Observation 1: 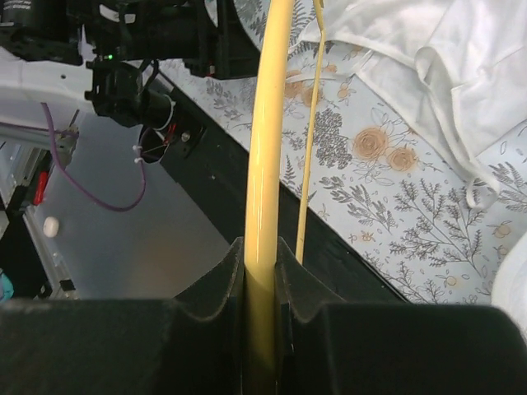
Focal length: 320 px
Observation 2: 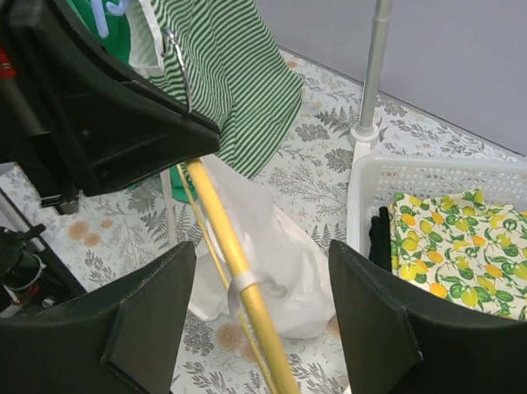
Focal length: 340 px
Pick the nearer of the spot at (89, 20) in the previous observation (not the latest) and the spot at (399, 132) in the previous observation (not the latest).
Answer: spot at (89, 20) in the previous observation (not the latest)
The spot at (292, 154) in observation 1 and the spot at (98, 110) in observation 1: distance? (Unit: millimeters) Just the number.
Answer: 298
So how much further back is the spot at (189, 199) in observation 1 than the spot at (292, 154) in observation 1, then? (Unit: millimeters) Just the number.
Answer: 106
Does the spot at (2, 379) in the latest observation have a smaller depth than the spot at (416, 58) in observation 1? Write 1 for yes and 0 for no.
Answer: 1
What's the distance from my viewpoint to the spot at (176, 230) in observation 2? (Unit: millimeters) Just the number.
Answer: 621
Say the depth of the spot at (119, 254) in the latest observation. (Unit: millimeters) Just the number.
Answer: 603
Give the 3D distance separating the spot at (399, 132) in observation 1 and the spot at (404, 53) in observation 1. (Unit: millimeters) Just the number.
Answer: 88
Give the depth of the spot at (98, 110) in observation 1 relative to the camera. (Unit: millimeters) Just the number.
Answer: 481
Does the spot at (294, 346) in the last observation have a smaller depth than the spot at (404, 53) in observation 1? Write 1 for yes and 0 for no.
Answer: 0
